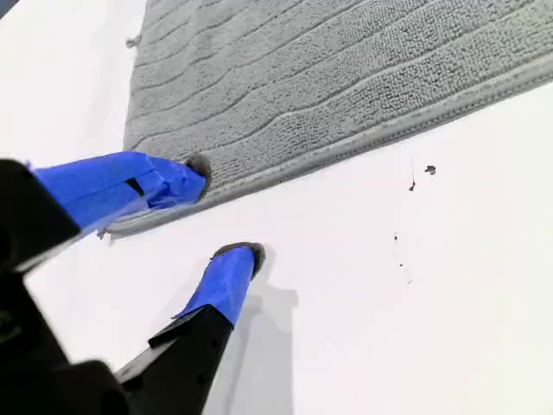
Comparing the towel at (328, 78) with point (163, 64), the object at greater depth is point (163, 64).
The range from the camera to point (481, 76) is 13.1 cm.
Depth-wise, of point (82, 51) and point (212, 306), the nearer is point (212, 306).
